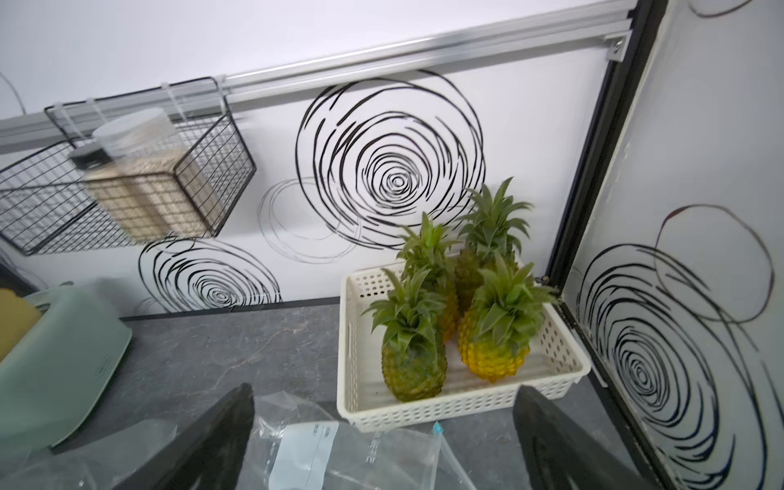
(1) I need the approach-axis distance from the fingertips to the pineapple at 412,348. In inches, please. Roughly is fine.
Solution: 8 in.
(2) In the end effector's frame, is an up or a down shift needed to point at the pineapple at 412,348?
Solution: Down.
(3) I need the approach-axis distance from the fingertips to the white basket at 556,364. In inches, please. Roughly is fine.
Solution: 9 in.
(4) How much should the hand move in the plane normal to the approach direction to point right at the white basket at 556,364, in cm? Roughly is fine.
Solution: Right: 26 cm, down: 25 cm.
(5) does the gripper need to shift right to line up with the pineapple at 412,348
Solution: Yes.
